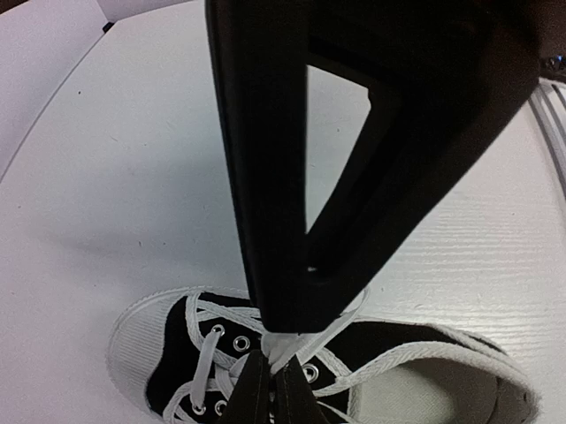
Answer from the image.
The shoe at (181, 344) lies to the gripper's left.
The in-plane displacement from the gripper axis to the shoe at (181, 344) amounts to 5 cm left and 5 cm down.
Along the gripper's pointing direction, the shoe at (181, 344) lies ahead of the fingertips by 4 cm.
